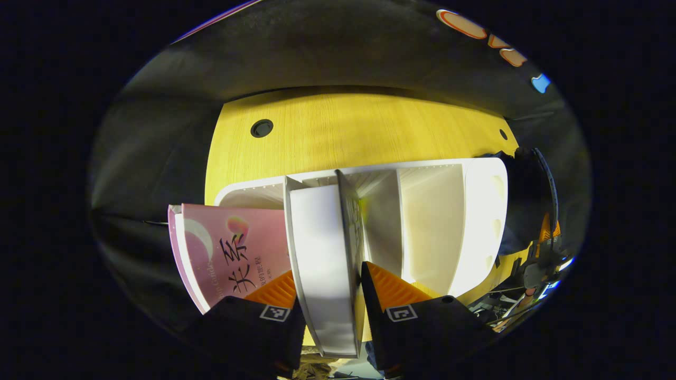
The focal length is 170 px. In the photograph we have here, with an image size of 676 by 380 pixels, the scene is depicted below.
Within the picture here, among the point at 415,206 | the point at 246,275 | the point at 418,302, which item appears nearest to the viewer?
the point at 418,302

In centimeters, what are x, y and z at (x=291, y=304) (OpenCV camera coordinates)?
(-2.8, 7.4, 7.6)

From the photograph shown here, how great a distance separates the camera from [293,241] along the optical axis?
89 mm

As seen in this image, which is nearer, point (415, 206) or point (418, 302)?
point (418, 302)

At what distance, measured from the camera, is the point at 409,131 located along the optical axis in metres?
0.36

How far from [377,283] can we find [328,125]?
34.7cm

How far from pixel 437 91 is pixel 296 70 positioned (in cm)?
35.2

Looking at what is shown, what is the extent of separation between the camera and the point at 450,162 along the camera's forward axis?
13.7 centimetres

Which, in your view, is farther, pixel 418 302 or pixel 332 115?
pixel 332 115

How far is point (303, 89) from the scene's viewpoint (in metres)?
0.36

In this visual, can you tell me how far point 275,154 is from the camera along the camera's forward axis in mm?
325

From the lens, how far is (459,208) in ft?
0.53

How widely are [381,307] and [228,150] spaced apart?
412mm

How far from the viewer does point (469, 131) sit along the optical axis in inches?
14.46

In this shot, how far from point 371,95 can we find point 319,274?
455 mm

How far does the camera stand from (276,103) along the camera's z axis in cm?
34.6

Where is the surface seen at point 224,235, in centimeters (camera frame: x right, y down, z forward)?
(-7.6, 3.3, 9.2)

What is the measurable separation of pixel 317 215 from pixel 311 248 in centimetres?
2.1

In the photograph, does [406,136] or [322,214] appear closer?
[322,214]

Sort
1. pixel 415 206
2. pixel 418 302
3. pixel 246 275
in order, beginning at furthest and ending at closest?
1. pixel 415 206
2. pixel 246 275
3. pixel 418 302

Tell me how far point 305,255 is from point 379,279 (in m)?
0.06

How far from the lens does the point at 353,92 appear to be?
14.43 inches

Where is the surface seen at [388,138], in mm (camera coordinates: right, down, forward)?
(115, -140, 350)
